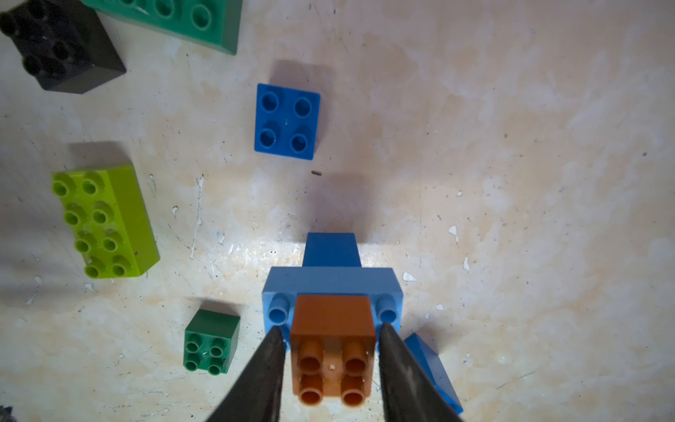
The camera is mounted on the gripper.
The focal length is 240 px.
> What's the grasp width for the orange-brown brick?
Approximately 29 millimeters
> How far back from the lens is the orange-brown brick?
Approximately 90 millimeters
